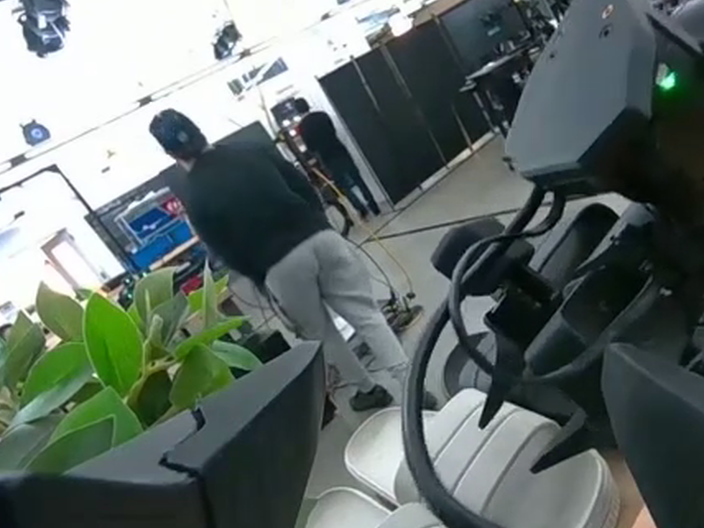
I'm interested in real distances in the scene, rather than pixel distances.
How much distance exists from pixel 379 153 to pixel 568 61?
16.438 feet

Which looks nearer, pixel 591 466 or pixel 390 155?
pixel 591 466

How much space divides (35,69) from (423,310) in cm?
311.8

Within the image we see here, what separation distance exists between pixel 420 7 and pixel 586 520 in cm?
528.6

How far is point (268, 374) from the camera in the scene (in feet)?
0.29

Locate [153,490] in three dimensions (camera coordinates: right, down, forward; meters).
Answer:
(-0.018, 0.021, 0.052)

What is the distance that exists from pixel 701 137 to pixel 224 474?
7.61 inches

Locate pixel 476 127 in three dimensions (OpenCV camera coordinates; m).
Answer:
(1.233, -1.350, 5.180)

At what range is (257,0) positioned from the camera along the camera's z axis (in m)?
4.62

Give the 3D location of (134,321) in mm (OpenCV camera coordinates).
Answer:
(-72, 19, 187)

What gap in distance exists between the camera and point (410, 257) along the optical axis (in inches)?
164.16

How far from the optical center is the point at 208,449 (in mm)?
64

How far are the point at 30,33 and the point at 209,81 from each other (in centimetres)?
118.5

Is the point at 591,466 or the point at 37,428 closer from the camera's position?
the point at 37,428

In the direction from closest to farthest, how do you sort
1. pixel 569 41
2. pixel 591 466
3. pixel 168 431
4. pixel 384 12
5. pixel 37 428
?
pixel 168 431 < pixel 37 428 < pixel 569 41 < pixel 591 466 < pixel 384 12

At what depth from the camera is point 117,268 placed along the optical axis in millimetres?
3701

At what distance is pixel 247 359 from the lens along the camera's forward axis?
0.20 meters

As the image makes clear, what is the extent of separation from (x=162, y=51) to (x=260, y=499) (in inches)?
187.47

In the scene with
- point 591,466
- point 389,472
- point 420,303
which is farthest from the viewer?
point 420,303

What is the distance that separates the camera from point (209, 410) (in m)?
0.07

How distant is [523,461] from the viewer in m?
0.31

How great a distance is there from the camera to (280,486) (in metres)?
0.08

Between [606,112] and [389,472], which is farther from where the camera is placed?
[389,472]
